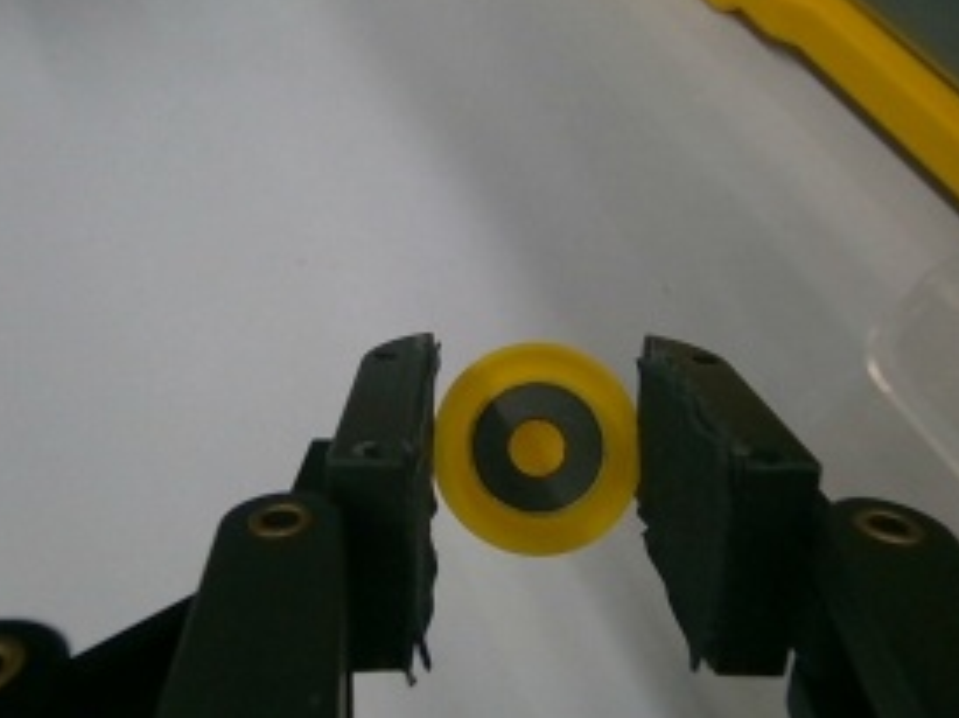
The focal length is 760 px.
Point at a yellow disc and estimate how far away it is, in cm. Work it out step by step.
Location: (526, 369)
Endpoints: (535, 344), (535, 555)
Size in the image = 555 - 344 = 211 px
True size ≈ 2.4 cm
Distance = focal length · true size / size in the image = 760 · 2.4 / 211 = 8.6 cm
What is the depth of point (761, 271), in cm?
21.0
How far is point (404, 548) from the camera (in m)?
0.071
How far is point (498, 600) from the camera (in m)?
0.178
